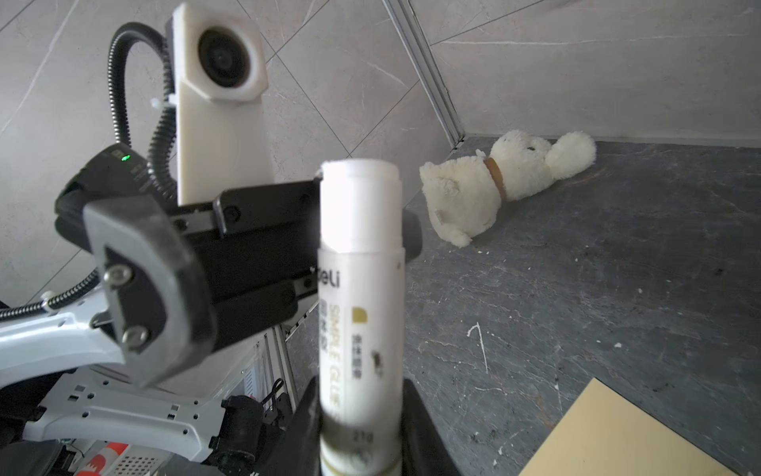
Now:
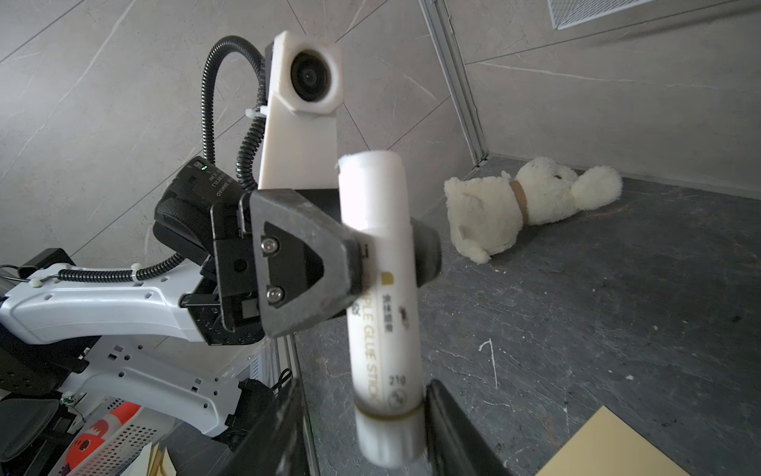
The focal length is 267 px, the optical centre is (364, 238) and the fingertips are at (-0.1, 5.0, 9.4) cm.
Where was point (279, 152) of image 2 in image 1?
[197, 148]
